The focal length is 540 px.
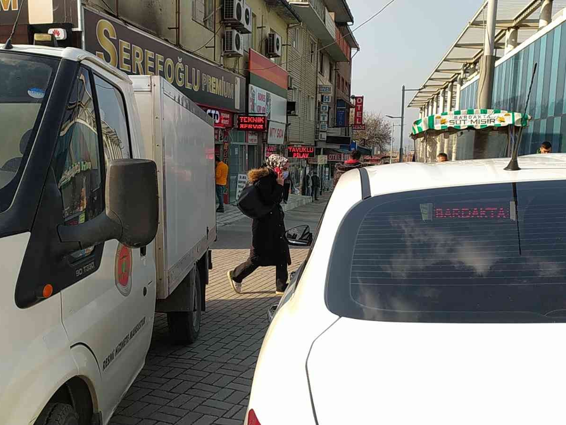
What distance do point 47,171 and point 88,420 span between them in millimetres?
1138

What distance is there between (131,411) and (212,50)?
52.0ft

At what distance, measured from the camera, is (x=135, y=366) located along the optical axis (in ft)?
10.5

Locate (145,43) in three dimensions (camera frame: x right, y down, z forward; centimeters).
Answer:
(-319, -391, 1245)

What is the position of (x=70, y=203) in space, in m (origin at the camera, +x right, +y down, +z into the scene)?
(-0.89, -0.04, 2.24)

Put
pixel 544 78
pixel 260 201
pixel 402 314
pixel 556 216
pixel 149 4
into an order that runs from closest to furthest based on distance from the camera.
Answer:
pixel 402 314
pixel 556 216
pixel 260 201
pixel 149 4
pixel 544 78

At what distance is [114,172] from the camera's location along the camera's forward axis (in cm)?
204

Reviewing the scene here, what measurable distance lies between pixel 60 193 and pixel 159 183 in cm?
172

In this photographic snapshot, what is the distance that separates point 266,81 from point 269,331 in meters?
22.9

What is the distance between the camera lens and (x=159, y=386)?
426cm

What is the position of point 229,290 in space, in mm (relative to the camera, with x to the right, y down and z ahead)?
(-760, 1100, 7639)

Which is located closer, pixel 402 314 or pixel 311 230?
pixel 402 314

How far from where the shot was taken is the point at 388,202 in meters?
2.05

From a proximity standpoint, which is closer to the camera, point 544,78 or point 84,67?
point 84,67

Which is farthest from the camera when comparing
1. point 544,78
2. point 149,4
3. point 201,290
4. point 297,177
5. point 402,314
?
point 297,177

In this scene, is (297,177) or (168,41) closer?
(168,41)

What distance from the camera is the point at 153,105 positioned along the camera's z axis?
3.85 metres

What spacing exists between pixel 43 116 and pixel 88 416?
1.32m

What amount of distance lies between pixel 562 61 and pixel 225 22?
37.0 ft

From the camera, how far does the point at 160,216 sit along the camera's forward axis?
12.7 ft

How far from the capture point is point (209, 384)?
4.34 meters

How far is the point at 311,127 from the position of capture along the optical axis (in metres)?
37.4

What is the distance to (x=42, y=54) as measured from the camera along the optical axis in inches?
96.0
